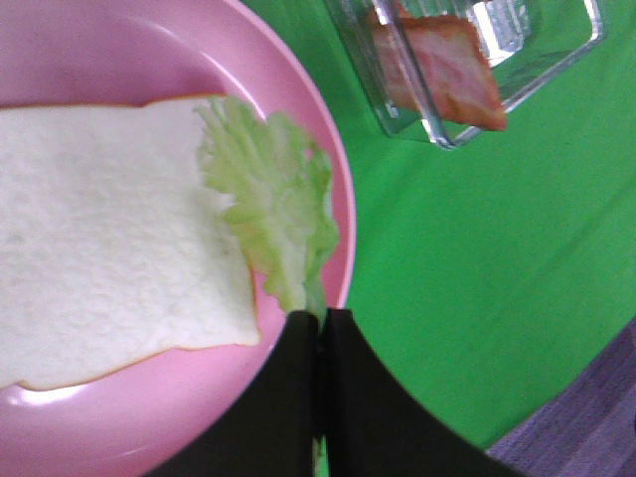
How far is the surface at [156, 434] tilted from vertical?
About 62 deg
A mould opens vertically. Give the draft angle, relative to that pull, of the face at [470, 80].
About 13 deg
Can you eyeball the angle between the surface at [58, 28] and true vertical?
About 76 deg
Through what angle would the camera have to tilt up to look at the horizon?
About 60 deg
